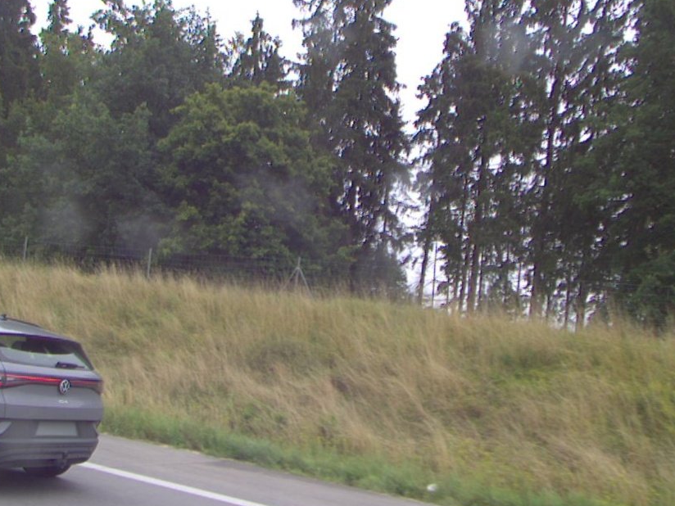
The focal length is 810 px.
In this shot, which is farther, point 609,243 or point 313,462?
point 609,243

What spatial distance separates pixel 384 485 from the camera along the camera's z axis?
11655mm

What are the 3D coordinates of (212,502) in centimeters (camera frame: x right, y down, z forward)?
(-132, 253, 825)

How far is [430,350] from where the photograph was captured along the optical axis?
18002 millimetres

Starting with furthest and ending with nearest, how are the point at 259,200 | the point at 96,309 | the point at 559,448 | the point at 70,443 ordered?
the point at 259,200 → the point at 96,309 → the point at 559,448 → the point at 70,443

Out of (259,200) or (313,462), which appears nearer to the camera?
(313,462)

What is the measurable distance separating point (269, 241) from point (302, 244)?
2.05m

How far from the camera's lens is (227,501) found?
8.34 meters

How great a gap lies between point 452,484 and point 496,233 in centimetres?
2745

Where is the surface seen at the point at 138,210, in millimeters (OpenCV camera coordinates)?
(-7839, -1585, 31730)

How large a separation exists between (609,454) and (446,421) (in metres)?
3.05

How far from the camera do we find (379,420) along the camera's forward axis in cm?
1599

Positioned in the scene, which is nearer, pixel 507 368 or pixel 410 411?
pixel 410 411

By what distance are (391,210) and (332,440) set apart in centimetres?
3524

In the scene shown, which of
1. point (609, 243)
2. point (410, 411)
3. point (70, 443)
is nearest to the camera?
point (70, 443)

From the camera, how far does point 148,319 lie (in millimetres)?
21574

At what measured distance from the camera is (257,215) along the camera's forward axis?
30946 millimetres

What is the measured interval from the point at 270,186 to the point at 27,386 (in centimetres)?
2540

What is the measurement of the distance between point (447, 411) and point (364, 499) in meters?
6.39

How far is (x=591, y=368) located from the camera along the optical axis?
17.0 metres

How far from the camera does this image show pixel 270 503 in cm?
866

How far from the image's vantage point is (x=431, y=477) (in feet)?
38.6

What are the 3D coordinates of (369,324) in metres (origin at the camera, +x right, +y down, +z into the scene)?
(0.77, 1.67, 19.57)
